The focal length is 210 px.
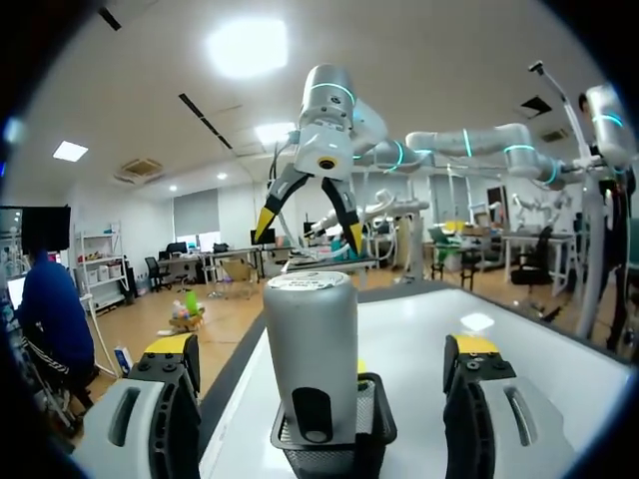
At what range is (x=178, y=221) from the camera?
15.043ft

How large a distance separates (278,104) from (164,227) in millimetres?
4617

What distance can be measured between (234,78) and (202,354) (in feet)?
8.942

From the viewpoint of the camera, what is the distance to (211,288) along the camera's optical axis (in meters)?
4.124

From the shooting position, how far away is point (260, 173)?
4.561 m

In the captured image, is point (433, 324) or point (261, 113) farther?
point (261, 113)

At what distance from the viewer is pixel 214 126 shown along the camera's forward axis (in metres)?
2.291

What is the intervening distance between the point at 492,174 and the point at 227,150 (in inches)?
238.73

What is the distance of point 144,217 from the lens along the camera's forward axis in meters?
3.750

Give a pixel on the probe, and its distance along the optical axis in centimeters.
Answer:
[311,340], 6.9 centimeters

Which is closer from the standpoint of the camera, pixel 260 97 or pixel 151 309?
pixel 260 97

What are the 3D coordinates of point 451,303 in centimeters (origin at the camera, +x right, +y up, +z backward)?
(35.5, -15.9, -50.0)

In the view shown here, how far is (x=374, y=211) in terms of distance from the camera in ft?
5.122

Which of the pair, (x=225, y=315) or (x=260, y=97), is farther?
(x=225, y=315)

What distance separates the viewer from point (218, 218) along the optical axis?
479.6 cm

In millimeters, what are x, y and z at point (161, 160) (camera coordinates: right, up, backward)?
(-2921, 1557, -2697)

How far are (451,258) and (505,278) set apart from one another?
3.976ft

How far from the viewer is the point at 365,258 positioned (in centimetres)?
162.8
